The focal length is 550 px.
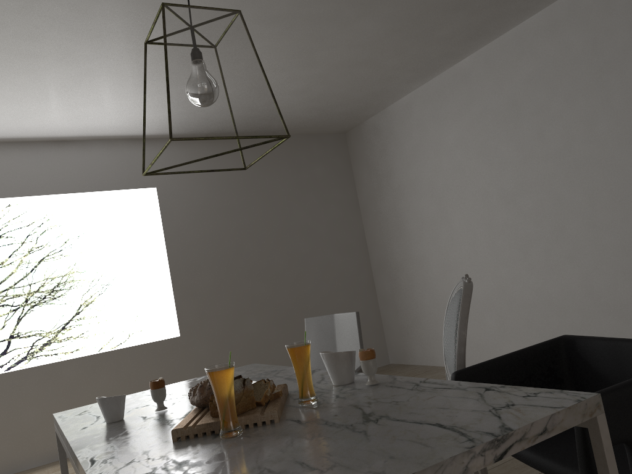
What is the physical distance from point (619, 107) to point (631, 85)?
132 mm

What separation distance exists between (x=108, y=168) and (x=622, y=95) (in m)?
3.69

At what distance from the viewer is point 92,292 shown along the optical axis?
15.1 ft

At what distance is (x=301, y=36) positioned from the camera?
3285 mm

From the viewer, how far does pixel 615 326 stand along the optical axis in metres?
3.36

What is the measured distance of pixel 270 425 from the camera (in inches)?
51.4

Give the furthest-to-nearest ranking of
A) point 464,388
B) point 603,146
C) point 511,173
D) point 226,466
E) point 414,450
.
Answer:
point 511,173, point 603,146, point 464,388, point 226,466, point 414,450

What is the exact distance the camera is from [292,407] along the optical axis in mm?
1465

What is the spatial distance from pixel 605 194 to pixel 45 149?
157 inches

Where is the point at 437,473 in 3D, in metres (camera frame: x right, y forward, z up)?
(0.19, 0.85, -0.37)

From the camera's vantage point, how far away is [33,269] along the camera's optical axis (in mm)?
4427

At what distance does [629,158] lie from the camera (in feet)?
10.4

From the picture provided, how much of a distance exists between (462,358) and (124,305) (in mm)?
3653

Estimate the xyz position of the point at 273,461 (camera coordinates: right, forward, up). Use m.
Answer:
(-0.08, 1.02, -0.42)

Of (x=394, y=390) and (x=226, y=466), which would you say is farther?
(x=394, y=390)

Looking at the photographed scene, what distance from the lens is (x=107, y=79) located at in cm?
338

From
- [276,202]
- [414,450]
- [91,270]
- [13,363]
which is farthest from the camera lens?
[276,202]

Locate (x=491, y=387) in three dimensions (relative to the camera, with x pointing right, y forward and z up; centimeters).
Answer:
(41, 127, -35)

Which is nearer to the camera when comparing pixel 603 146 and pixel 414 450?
pixel 414 450

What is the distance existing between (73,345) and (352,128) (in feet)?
10.6

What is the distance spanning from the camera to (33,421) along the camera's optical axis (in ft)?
12.8

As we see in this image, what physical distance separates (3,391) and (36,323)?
66cm

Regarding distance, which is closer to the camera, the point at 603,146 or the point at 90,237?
the point at 603,146
